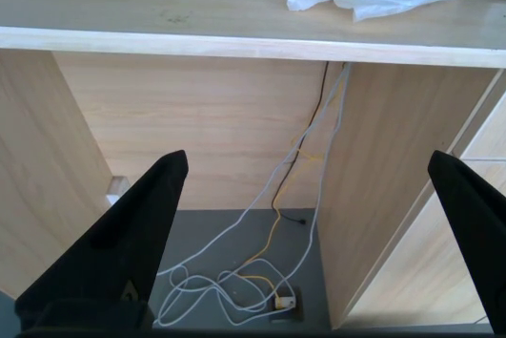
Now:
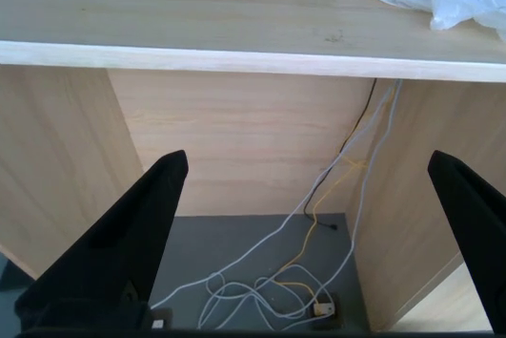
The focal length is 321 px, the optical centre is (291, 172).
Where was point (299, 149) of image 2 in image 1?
[259, 142]
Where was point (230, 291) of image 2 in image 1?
[192, 284]
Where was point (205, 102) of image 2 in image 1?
[158, 94]
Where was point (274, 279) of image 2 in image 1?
[238, 272]
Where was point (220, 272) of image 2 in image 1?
[182, 264]
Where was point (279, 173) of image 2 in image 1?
[242, 166]
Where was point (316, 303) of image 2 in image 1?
[277, 296]
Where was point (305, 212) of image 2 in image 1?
[273, 207]
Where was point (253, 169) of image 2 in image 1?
[216, 162]
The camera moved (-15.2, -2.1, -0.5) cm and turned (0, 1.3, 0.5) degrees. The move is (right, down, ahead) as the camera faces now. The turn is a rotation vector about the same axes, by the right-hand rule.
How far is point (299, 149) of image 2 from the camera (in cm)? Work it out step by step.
In image 1: (259, 142)
Lens distortion: small
With the camera's turn undone = (259, 142) rotated by (0, -1.3, -0.5) degrees = (251, 142)
Disparity in x = 251 - 299 = -48 px
Pixels from centre = 251 - 291 = -40 px
Depth = (focal length · move right - pixels from centre · move ahead) / disparity = (321 · (-15.2) - (-40) · (-0.5)) / (-48) = (-4879.2 - 20) / (-48) = -4899.2 / (-48) = 102.1 cm
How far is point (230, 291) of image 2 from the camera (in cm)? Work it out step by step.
In image 1: (192, 284)
Lens distortion: small
With the camera's turn undone = (192, 284) rotated by (0, -1.3, -0.5) degrees = (185, 286)
Disparity in x = 185 - 230 = -45 px
Pixels from centre = 185 - 291 = -106 px
Depth = (focal length · move right - pixels from centre · move ahead) / disparity = (321 · (-15.2) - (-106) · (-0.5)) / (-45) = (-4879.2 - 53) / (-45) = -4932.2 / (-45) = 109.6 cm
